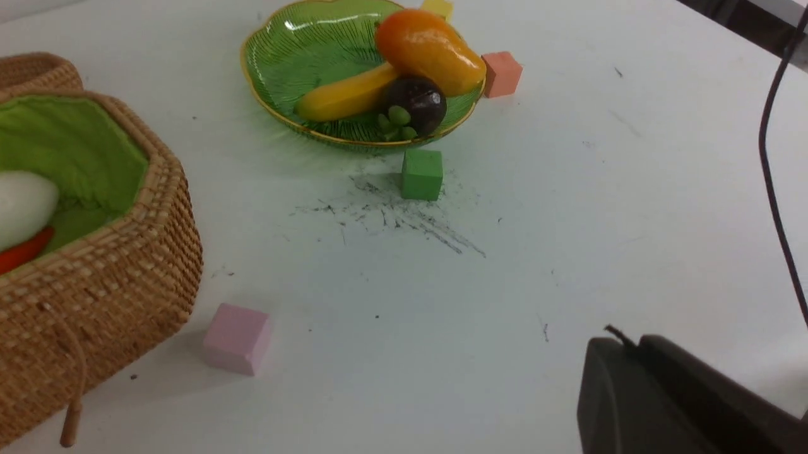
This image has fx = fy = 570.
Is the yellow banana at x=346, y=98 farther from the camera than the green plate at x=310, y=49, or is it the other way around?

The green plate is farther.

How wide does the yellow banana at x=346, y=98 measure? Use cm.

About 3.4 cm.

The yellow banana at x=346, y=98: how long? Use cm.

9.5 cm or so.

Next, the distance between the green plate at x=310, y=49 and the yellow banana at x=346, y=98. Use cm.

That's roughly 12.6 cm.

